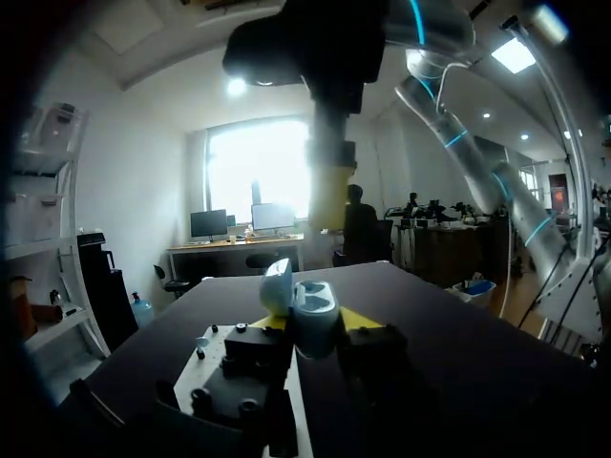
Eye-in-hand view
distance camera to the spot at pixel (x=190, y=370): 0.18 m
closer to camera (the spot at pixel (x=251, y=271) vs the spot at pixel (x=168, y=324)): The spot at pixel (x=168, y=324)
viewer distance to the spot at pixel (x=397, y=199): 2.71 m
